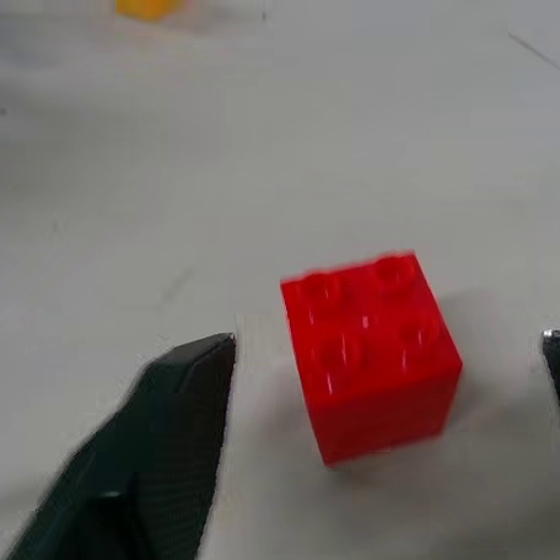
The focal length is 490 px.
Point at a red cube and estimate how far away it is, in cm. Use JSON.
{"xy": [380, 362], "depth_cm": 9.9}
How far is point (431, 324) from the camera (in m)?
0.102
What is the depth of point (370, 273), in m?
0.112
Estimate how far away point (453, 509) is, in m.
0.111
